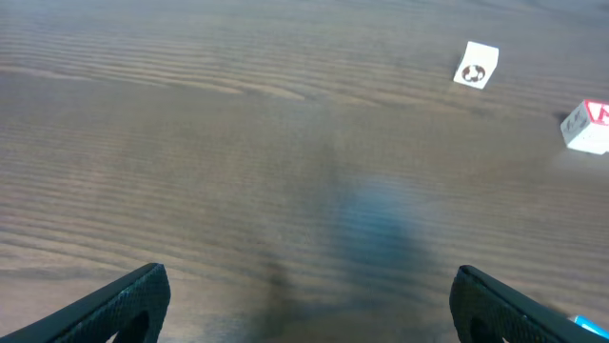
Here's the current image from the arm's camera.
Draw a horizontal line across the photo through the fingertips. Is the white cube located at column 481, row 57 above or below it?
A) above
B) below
A)

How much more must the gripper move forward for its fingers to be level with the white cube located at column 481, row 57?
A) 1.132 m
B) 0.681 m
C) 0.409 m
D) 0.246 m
D)

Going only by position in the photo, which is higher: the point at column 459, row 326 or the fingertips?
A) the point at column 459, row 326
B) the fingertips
B)

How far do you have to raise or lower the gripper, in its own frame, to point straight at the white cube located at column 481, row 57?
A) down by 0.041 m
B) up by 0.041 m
B)

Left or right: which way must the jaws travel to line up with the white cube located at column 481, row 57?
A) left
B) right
B)

